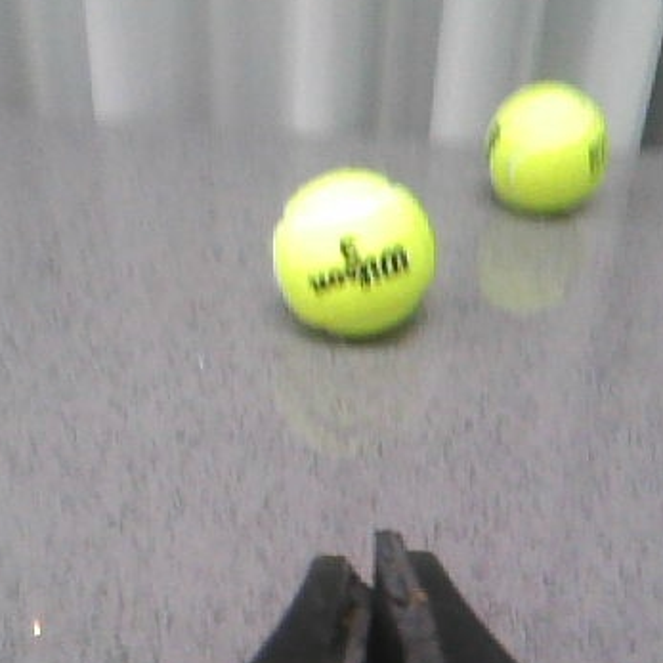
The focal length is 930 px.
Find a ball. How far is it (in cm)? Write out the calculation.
Location: (352, 234)
Opposite edges: (354, 169), (354, 337)
Span in pixels = 337 - 169 = 168 px
Real span ~ 6.8 cm
Depth = focal length * real span / span in pixels = 930 * 6.8 / 168 = 37.6 cm
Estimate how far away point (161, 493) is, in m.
0.30
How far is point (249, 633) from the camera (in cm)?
25.8
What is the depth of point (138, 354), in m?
0.38
